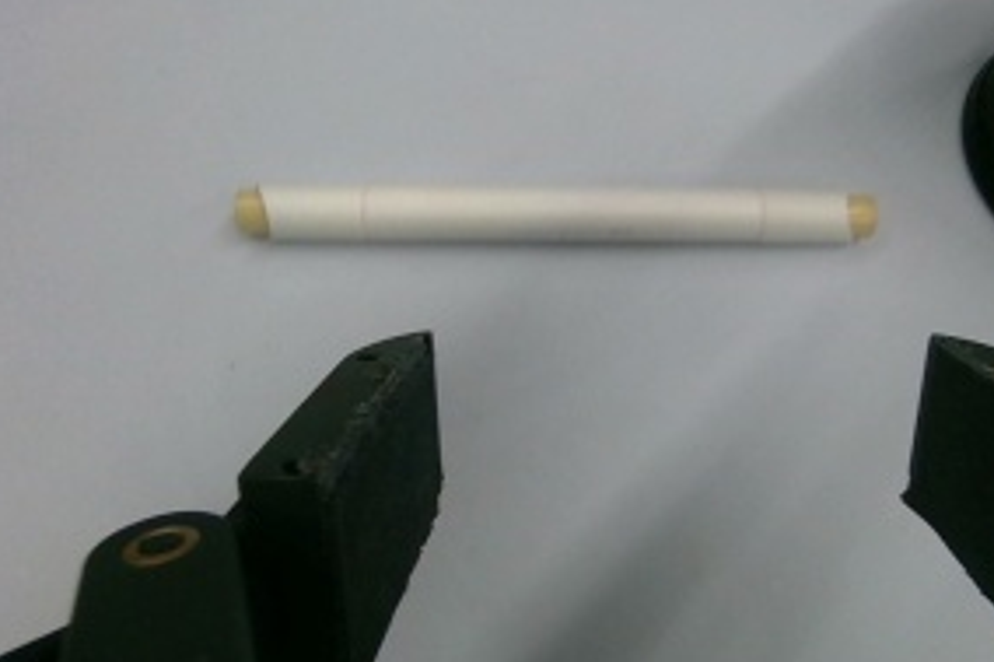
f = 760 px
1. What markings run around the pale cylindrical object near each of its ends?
Thin, faint reddish lines
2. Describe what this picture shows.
A slim white cylinder with yellowish tips lies on a plain light grey surface in front of the two dark jaws of a gripper.
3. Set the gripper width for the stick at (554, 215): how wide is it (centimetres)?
1.3 cm wide.
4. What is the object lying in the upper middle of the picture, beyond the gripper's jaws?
It is a slim white cylinder, like a stick or marker, with yellowish ends.
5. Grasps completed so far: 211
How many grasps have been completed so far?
211 grasps have been completed so far.
